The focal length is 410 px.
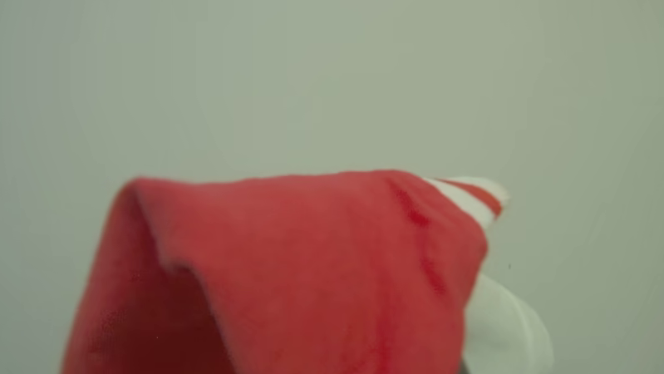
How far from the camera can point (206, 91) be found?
0.511m

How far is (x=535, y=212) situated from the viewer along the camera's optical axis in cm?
50.7

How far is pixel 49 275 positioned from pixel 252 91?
1.103 ft

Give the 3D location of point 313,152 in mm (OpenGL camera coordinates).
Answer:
(-23, 43, -533)

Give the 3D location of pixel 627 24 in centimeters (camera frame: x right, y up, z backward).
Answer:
(35.6, 19.6, -48.4)

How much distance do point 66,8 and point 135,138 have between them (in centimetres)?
16.7

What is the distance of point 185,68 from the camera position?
19.80 inches

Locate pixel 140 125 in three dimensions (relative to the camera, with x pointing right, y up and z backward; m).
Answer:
(-0.236, 0.076, -0.515)

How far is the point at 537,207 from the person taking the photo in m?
0.507

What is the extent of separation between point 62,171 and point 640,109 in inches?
28.02

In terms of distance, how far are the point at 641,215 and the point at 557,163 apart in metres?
0.122

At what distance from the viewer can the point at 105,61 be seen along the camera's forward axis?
19.49 inches

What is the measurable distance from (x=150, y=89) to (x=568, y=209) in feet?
1.742

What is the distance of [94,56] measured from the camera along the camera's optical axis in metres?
0.493

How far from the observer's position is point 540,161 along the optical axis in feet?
1.656

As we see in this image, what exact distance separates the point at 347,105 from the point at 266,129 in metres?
0.107

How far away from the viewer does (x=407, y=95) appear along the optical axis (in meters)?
0.521

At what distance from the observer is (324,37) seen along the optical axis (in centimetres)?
50.4
